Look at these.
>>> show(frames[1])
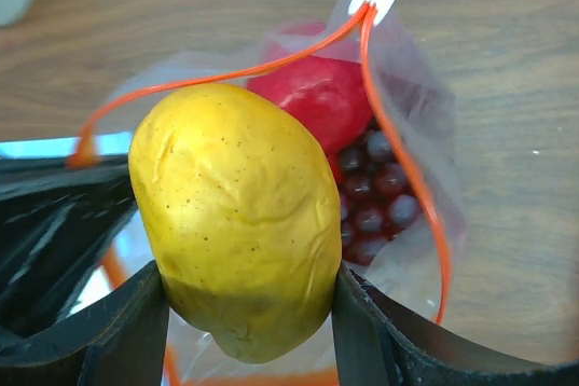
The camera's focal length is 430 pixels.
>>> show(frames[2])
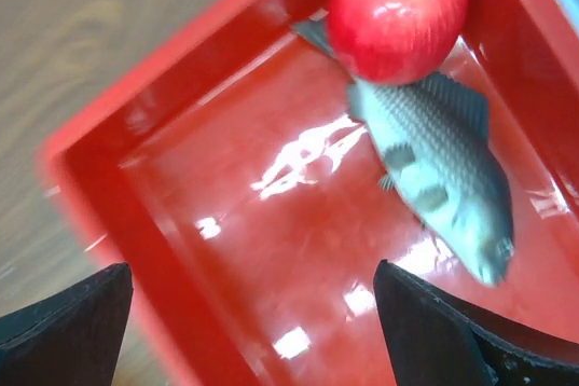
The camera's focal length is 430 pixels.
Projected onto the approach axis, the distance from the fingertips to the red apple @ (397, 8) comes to 6 inches.
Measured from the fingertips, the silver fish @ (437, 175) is 6 inches away.
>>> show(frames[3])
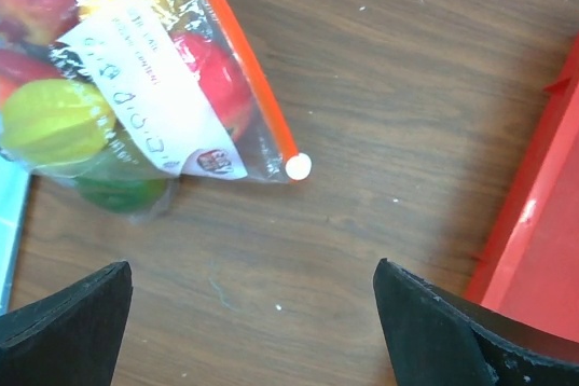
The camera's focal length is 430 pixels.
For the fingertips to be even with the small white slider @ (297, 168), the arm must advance 5 inches.
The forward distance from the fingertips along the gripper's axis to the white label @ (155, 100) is 5 inches.
